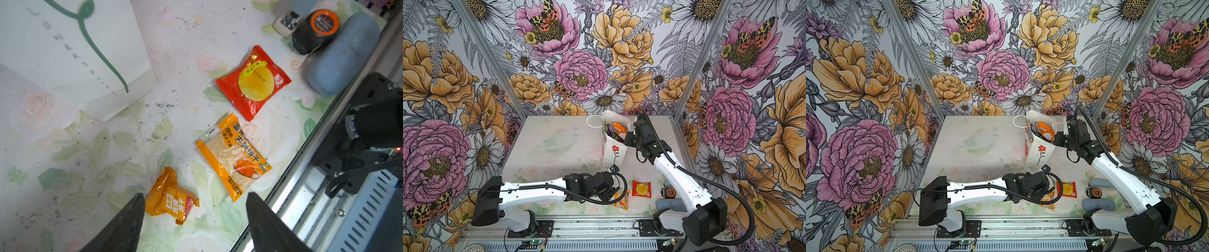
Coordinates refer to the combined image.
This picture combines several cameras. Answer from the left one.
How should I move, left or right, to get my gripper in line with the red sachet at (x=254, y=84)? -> The red sachet at (x=254, y=84) lies to the gripper's right.
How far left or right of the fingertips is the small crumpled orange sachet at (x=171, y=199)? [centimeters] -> To line the gripper up with the small crumpled orange sachet at (x=171, y=199), it needs to move 3.3 centimeters to the left.
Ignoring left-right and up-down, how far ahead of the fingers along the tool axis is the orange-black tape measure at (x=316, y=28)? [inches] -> For the fingertips to be even with the orange-black tape measure at (x=316, y=28), the arm must advance 8.4 inches.
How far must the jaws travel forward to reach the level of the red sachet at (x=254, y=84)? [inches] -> The approach depth from the fingertips to the red sachet at (x=254, y=84) is about 6.8 inches.
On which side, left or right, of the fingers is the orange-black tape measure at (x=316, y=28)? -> From the hand's current position, the orange-black tape measure at (x=316, y=28) is to the right.
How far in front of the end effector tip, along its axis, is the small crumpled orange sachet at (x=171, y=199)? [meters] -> Along the tool axis, the small crumpled orange sachet at (x=171, y=199) sits beyond the tool tip by 0.070 meters.
